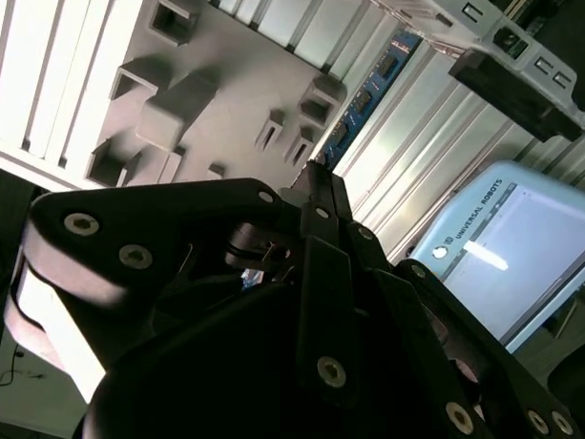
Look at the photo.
whether the spot at pixel (519, 38) is farther from the viewer than the spot at pixel (384, 260)
Answer: yes
the depth at the spot at pixel (382, 275)? Roughly is fine.
Answer: Somewhere near 4 inches.
The spot at pixel (214, 13) and the spot at pixel (444, 332): distance? Roughly is fine.
Answer: The distance is about 13 inches.
The spot at pixel (444, 332) is how far from the camera? Roughly is fine.
Answer: The depth is 4 inches.
